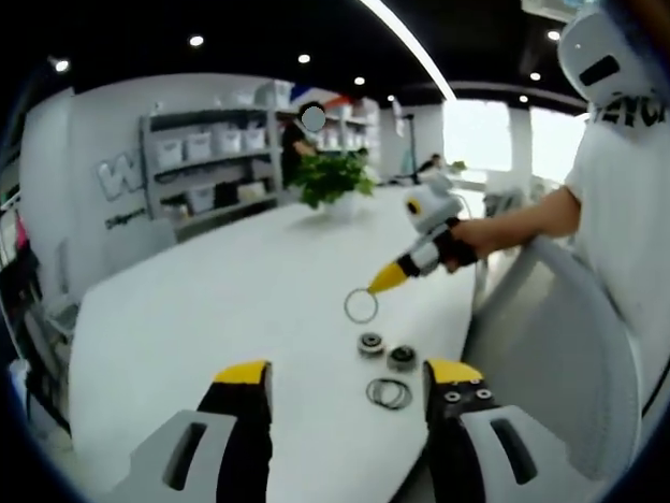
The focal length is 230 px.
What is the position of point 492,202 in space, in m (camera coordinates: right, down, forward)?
(0.808, -0.258, 0.959)

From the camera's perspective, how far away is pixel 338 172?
87.1 cm

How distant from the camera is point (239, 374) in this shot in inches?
3.49

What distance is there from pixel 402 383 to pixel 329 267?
0.379m

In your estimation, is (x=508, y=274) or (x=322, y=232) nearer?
(x=508, y=274)

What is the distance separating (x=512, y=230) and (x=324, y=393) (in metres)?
0.351

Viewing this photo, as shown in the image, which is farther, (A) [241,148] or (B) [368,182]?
(A) [241,148]

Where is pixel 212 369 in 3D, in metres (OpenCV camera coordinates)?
(-0.198, 0.185, 0.290)

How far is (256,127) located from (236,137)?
0.729 metres

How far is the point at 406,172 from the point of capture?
82.09 inches

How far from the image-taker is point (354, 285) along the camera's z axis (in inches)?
19.59

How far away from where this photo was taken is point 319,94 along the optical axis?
330.7 centimetres

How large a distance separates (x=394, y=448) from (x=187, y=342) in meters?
0.390

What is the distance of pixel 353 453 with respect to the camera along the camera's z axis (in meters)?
0.172

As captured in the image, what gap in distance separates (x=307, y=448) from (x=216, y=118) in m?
2.805

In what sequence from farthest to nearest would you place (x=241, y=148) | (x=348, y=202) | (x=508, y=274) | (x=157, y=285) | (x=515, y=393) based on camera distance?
(x=241, y=148) > (x=348, y=202) > (x=157, y=285) > (x=508, y=274) > (x=515, y=393)

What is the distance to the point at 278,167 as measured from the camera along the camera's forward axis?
240.7 centimetres

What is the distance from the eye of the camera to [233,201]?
2.296m

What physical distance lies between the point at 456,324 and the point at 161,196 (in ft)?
8.985

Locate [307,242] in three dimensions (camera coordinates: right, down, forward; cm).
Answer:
(-9.4, -3.1, 78.1)

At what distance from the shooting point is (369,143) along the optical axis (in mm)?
4125

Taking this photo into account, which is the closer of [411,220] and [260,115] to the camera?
[411,220]

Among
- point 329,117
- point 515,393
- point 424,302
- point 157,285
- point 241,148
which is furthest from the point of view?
point 329,117
